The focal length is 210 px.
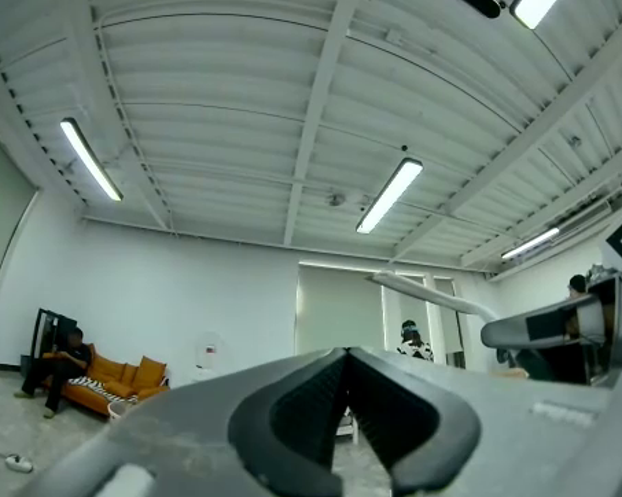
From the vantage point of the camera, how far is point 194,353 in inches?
92.75

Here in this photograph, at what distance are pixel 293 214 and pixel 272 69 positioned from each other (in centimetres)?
153.4

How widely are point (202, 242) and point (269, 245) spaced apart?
1.047 m

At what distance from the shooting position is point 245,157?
1.847m

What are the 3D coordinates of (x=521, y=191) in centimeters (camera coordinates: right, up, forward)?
(259.3, 71.0, 173.4)

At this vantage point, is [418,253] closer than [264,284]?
No

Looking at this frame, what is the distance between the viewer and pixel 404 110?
4.199ft

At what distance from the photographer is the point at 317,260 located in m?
3.310

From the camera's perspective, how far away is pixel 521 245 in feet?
7.685

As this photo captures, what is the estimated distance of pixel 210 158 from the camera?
187.1cm

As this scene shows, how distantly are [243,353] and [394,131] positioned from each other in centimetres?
299.8

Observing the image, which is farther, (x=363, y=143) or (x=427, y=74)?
(x=363, y=143)

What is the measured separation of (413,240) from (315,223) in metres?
1.492

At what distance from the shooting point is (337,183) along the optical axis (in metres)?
2.097

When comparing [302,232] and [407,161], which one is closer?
[407,161]

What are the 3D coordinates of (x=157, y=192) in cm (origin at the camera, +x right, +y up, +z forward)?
(-199.1, 69.0, 233.0)

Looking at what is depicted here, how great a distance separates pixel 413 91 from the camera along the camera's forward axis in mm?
1126
